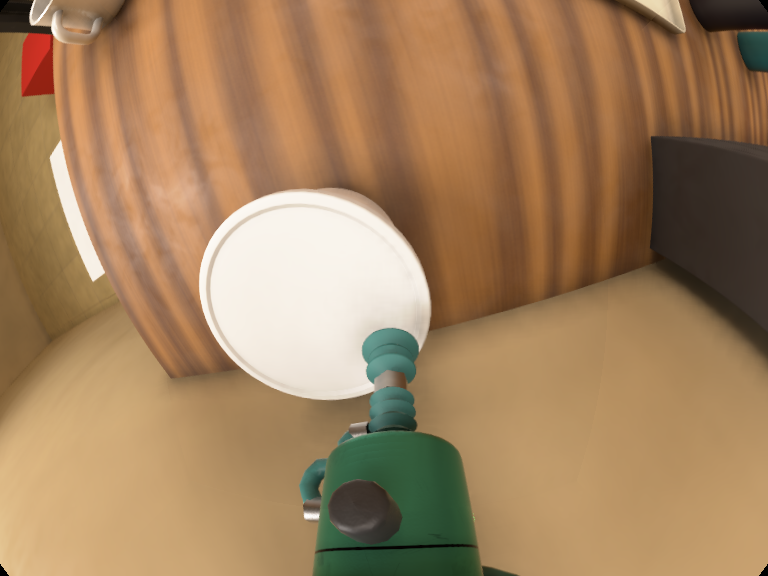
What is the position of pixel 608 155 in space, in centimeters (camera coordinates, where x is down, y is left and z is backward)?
(-11.4, -19.3, -17.3)

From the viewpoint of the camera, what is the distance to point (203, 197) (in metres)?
0.19

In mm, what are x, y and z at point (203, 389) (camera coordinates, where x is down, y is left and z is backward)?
(112, 200, -258)

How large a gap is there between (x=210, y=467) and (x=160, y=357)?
0.631 ft

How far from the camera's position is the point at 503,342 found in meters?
0.21

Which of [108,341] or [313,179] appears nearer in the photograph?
[313,179]

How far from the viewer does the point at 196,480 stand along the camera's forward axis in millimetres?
152

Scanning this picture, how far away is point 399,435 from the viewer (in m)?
0.06

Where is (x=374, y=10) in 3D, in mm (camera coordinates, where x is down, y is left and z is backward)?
(-193, 7, -131)

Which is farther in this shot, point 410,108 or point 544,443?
point 410,108

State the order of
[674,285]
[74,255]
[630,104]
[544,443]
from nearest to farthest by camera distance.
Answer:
[544,443] → [630,104] → [674,285] → [74,255]

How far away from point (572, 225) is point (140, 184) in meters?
0.39

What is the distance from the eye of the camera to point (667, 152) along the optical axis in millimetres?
144

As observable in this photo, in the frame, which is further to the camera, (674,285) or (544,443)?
(674,285)

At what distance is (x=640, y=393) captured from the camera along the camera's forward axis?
120 millimetres

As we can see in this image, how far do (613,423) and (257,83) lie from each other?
32.2 centimetres

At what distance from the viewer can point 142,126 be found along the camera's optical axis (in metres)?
0.16

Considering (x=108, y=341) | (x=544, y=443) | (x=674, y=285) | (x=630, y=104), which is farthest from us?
(x=108, y=341)

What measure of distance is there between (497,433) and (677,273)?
0.27m

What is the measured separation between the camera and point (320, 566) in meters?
0.04

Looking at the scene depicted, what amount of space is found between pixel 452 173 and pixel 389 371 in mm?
150

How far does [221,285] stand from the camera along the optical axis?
0.13 metres

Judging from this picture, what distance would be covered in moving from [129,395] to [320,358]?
0.38m
